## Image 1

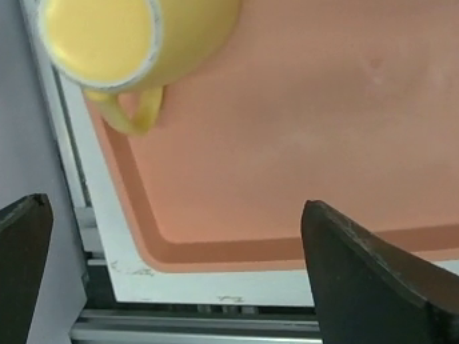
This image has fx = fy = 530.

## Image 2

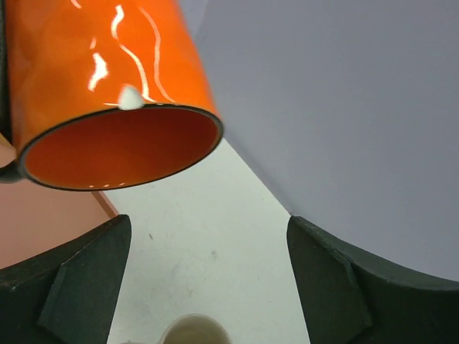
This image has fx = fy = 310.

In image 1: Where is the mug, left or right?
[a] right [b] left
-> [b]
